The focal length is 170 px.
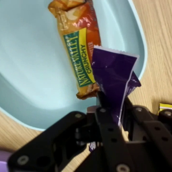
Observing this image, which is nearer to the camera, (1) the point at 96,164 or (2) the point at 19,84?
(1) the point at 96,164

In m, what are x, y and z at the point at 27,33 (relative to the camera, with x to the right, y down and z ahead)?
(-0.066, -0.059, 0.193)

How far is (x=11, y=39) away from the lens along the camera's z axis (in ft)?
0.631

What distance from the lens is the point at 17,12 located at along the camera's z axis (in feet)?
0.591

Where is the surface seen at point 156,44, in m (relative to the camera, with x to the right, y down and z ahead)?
(0.094, -0.056, 0.237)

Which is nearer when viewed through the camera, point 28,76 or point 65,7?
point 65,7

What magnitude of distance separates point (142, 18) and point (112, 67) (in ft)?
0.378

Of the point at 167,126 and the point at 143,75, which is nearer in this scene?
the point at 167,126

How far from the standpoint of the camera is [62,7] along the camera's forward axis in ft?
0.538

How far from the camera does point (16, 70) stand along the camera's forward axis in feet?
0.694

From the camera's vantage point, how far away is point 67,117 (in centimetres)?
11.8

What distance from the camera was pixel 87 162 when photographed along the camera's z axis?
82 millimetres

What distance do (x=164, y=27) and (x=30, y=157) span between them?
0.220 meters

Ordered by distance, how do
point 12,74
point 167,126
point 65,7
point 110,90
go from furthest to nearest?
point 12,74, point 65,7, point 110,90, point 167,126

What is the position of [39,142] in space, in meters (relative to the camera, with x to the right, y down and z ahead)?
(-0.025, 0.030, 0.093)

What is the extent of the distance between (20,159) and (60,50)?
0.496 ft

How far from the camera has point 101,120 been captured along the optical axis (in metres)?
0.108

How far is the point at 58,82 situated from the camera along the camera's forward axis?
9.21 inches

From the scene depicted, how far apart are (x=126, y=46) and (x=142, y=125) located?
14.3 centimetres

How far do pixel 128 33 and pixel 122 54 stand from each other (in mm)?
91

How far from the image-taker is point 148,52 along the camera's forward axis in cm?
24.1

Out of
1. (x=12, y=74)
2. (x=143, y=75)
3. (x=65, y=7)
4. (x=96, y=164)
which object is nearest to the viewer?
(x=96, y=164)

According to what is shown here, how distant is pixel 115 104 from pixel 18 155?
8.4 centimetres
